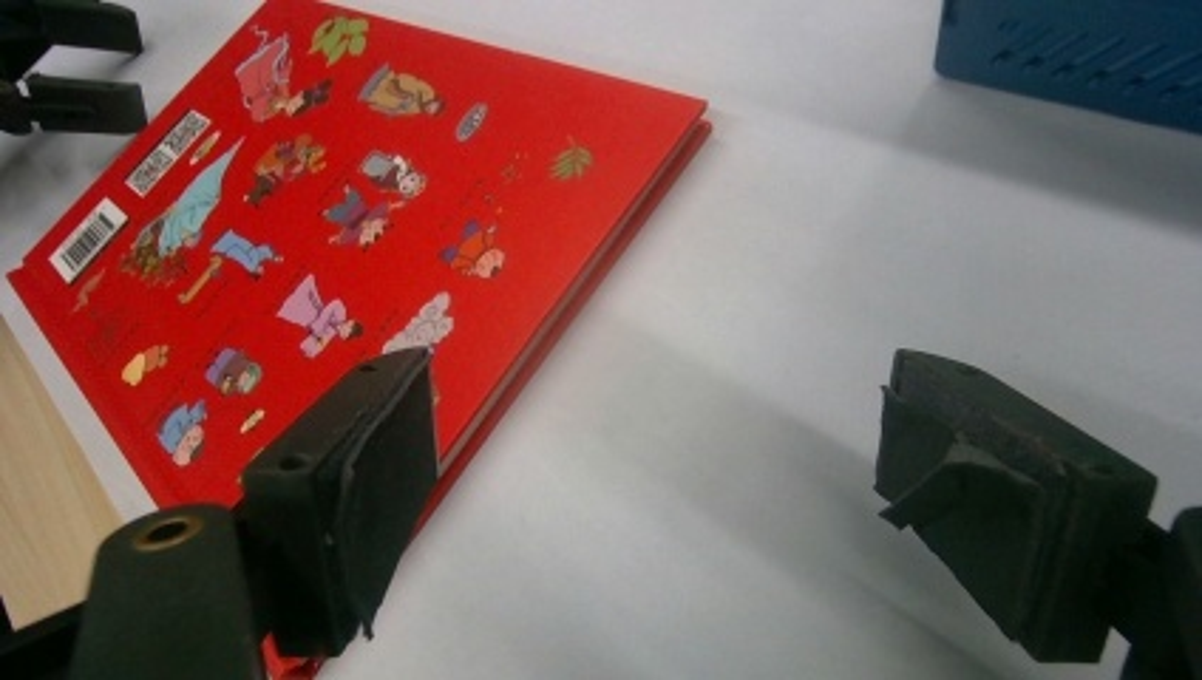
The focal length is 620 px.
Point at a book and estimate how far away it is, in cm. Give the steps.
Location: (381, 194)
Opposite edges: (149, 489), (476, 44)
Size in pixels = √((476 − 149)² + (489 − 44)²) = 552 px
True size ≈ 17.3 cm
Distance = focal length × true size / size in pixels = 620 × 17.3 / 552 = 19.4 cm
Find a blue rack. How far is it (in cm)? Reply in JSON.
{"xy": [1104, 55], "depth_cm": 12.4}
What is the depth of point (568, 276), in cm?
15.5
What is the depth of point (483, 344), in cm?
15.6
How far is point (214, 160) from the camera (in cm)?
24.1
